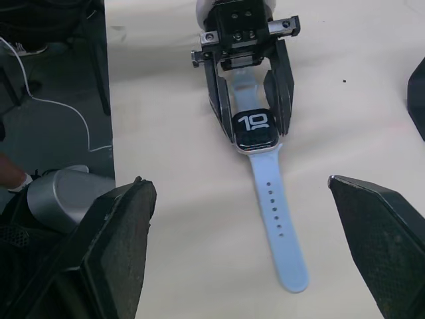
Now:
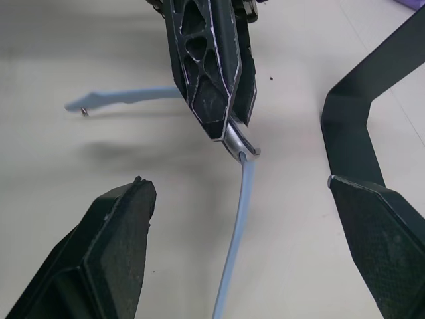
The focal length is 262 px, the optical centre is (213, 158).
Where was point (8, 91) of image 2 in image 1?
[137, 132]
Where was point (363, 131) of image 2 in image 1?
out of view
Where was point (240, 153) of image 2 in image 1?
moved
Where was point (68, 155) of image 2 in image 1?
[183, 171]
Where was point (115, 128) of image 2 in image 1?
[214, 145]
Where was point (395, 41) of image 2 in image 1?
out of view
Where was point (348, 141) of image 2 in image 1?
out of view
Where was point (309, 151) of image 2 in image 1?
[401, 137]
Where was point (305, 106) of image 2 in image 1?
[385, 98]
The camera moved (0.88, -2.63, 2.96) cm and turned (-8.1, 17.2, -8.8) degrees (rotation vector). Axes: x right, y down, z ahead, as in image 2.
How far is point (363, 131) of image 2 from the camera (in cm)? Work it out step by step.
In image 1: out of view, so can't triangulate
Estimated depth ≈ 25.6 cm
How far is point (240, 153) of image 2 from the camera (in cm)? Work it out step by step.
In image 1: it moved, so can't triangulate
Estimated depth ≈ 10.5 cm
